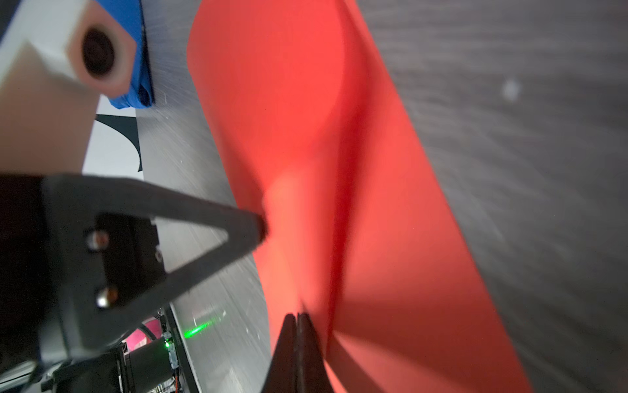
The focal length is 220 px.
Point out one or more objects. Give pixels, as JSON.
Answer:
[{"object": "paper", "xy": [357, 171]}]

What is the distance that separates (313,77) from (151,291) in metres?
0.101

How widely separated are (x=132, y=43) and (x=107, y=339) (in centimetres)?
12.6

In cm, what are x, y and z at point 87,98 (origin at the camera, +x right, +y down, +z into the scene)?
(-10.1, -4.4, 10.3)

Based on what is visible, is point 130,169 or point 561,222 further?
point 130,169

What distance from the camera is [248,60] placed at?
0.293 ft

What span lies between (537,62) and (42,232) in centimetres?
14.4

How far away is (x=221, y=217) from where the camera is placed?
9.7cm

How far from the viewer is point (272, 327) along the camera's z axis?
120 millimetres

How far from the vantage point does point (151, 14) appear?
217mm

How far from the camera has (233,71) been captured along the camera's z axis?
0.335 feet

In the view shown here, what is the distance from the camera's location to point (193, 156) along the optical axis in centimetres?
17.9

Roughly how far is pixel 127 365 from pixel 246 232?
0.390 meters

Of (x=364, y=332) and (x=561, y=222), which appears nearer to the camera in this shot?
(x=561, y=222)

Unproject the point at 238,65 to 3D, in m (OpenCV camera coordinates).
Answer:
(-0.028, -0.055, 0.097)

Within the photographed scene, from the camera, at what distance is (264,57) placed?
8.0cm

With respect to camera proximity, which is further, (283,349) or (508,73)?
(283,349)

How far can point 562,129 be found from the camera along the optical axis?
36 mm
